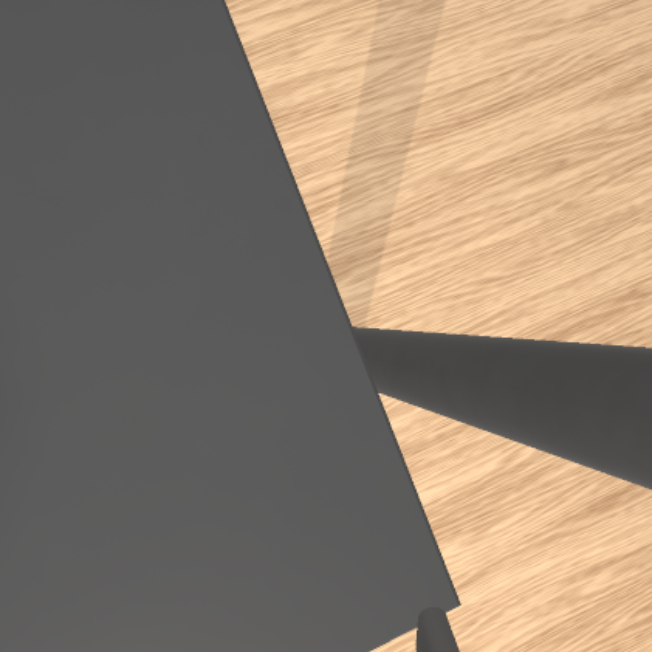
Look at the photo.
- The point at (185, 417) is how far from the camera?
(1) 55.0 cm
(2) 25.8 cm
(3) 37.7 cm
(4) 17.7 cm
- (2)
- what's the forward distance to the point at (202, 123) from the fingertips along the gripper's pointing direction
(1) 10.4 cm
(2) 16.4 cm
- (2)
